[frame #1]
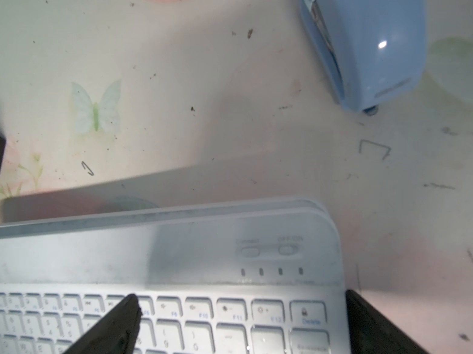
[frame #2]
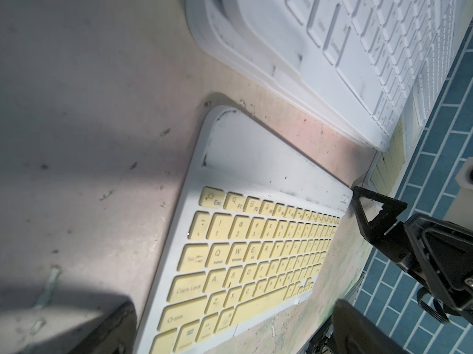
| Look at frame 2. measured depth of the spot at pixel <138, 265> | 3 inches |
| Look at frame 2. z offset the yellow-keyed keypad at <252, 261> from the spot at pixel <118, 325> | 3 inches |
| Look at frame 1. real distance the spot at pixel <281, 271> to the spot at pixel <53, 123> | 7 inches |
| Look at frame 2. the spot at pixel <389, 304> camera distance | 25 inches |
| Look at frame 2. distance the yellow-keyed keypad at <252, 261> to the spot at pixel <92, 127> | 5 inches |
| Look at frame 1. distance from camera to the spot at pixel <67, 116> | 6 inches |
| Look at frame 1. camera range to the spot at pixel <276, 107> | 4 inches |
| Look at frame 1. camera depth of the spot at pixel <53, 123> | 6 inches |
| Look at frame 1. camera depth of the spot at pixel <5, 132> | 6 inches |
